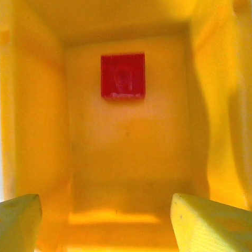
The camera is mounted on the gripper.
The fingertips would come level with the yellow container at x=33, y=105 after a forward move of 4.7 centimeters.
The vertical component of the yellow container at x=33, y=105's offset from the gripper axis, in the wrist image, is 3.0 centimeters up.
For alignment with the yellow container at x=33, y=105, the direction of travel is left.
